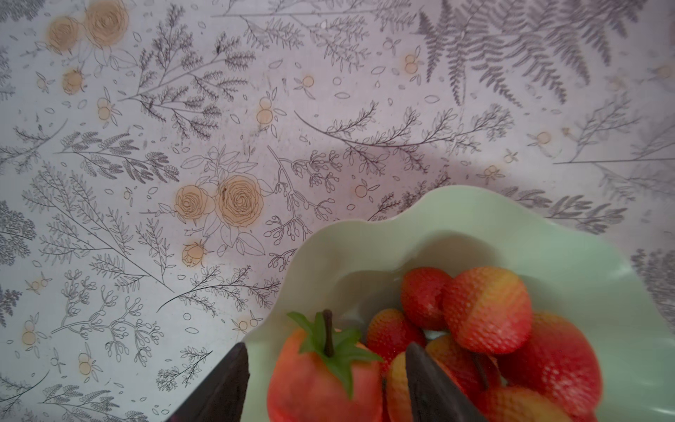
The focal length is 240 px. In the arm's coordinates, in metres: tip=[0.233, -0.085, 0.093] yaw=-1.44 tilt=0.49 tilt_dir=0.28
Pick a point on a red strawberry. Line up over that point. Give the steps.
Red strawberry: at (486, 298)
Spot straight below the gripper: (337, 290)
Offset right in the picture ~ 0.068 m
Offset up in the picture ~ 0.017 m, ignoring height (the point only appears below the landing spot because of the viewpoint)
Picture right, in the arm's axes = (cos(yaw), sin(yaw)) = (cos(-1.44), sin(-1.44)) = (0.130, -0.991)
Picture up, in the arm's axes = (-sin(yaw), cos(yaw)) = (0.991, 0.130)
Move = offset right * picture right + offset up * picture up = 0.068 * (0.130, -0.991) + 0.017 * (0.991, 0.130) = (0.026, -0.065) m
Goal = tip + move = (0.233, -0.085) + (0.026, -0.065) = (0.259, -0.150) m
Length of the move = sqrt(0.026**2 + (-0.065)**2) = 0.070 m
Already lined up (within 0.02 m)? 0.070 >= 0.02, so no
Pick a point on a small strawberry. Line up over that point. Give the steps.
Small strawberry: at (505, 403)
Spot straight below the gripper: (337, 290)
Offset right in the picture ~ 0.070 m
Offset up in the picture ~ -0.018 m
Picture right, in the arm's axes = (cos(yaw), sin(yaw)) = (cos(-1.44), sin(-1.44)) = (0.130, -0.991)
Picture up, in the arm's axes = (-sin(yaw), cos(yaw)) = (0.991, 0.130)
Move = offset right * picture right + offset up * picture up = 0.070 * (0.130, -0.991) + (-0.018) * (0.991, 0.130) = (-0.009, -0.072) m
Goal = tip + move = (0.233, -0.085) + (-0.009, -0.072) = (0.224, -0.157) m
Length of the move = sqrt((-0.009)**2 + (-0.072)**2) = 0.073 m
Already lined up (within 0.02 m)? 0.073 >= 0.02, so no
